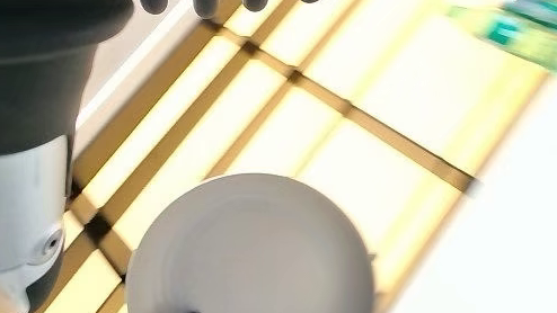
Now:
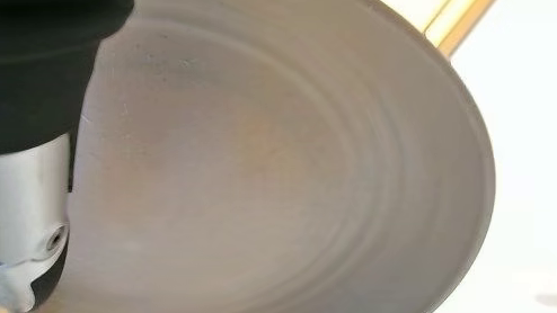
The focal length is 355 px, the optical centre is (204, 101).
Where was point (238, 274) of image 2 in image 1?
out of view
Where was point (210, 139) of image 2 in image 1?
[212, 227]
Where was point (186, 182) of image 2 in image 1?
[200, 261]
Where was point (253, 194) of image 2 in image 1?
[243, 271]
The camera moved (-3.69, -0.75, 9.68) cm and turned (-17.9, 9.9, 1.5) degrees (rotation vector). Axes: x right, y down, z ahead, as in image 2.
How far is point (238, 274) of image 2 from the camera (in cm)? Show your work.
Match in image 1: out of view, so can't triangulate
Depth: about 17.1 cm
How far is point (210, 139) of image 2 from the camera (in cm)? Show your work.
Match in image 1: (212, 227)
Lens distortion: small
Corrected for the turn = (212, 227) rotated by (17.9, -9.9, -1.5) degrees = (153, 112)
Shift in x = 153 - 210 = -57 px
Pixels from centre = 153 - 204 = -51 px
Depth = (focal length * move right - pixels from centre * move ahead) / shift = (355 * (-3.69) - (-51) * 9.68) / (-57) = (-1309.95 - (-493.68)) / (-57) = -816.27 / (-57) = 14.3 cm
